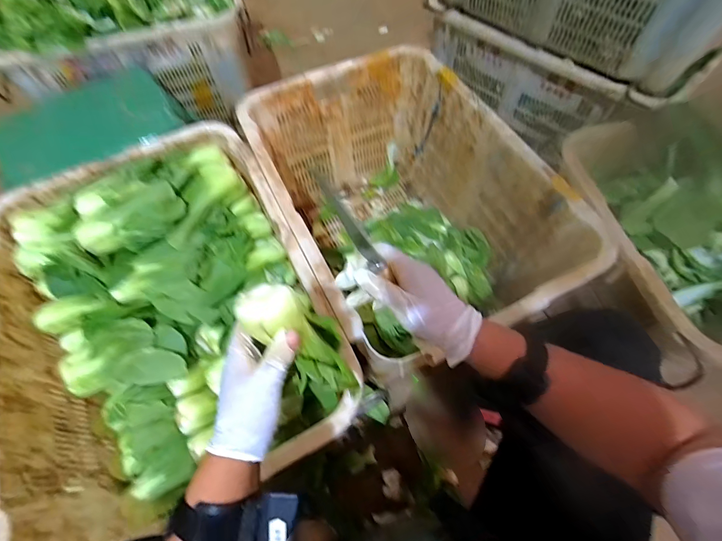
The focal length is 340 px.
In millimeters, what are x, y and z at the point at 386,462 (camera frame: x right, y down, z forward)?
(55, 408, 727)

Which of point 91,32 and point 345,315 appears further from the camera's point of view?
point 91,32

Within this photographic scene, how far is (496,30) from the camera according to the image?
2.681ft

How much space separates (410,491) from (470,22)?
1089 millimetres

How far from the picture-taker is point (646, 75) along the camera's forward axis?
0.712 meters

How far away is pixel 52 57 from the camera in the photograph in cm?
86.9

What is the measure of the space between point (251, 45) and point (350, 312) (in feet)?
3.068

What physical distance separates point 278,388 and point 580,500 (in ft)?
1.082

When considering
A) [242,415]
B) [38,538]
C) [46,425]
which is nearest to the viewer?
[242,415]

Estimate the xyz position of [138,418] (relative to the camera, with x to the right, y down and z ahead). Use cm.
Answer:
(-38.7, 25.8, 59.7)

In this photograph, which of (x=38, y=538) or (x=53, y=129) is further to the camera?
(x=53, y=129)

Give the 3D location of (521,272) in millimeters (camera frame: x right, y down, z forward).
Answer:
(364, 5, 780)

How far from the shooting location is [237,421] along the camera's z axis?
0.922 ft

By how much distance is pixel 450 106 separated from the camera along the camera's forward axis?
773 mm

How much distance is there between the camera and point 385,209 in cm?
100.4

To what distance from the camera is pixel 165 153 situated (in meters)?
0.680

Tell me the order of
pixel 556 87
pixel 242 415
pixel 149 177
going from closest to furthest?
pixel 242 415 < pixel 149 177 < pixel 556 87

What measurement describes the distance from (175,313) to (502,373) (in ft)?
1.940

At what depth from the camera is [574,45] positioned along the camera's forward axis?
727 millimetres

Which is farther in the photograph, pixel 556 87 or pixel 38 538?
pixel 556 87

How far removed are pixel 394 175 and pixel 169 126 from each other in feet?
1.997

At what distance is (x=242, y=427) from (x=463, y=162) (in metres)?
0.750

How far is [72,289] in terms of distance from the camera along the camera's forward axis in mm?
624
